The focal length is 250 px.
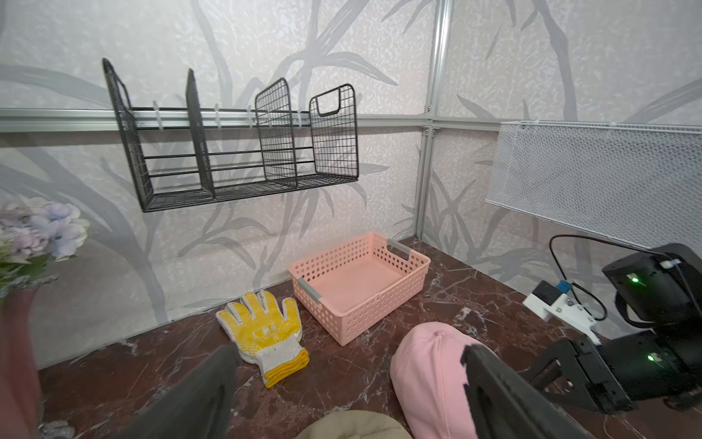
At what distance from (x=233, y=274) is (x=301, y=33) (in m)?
0.552

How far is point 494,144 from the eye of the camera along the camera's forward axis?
0.693 m

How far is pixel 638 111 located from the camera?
47.0cm

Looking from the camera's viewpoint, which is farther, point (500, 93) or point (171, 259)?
point (500, 93)

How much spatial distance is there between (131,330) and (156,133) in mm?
385

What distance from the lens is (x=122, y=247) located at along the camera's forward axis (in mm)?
474

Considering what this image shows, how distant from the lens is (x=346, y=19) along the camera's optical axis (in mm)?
598

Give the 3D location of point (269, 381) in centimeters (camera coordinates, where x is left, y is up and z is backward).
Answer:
(13.2, -25.2, -40.5)

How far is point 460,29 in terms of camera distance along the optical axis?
71.6 cm

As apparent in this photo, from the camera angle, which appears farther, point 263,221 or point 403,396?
point 263,221

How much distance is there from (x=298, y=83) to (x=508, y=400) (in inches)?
24.98

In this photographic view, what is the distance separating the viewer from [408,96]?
0.772 metres

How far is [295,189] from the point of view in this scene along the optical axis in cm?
39.9

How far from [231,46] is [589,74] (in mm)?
737

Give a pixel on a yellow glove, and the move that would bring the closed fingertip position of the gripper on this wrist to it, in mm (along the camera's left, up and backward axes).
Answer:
(265, 334), offset (167, -165, -394)

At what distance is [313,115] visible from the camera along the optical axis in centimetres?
55.6

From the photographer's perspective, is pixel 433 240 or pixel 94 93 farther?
pixel 433 240

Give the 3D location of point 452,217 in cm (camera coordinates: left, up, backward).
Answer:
(-35.1, 0.1, -84.0)
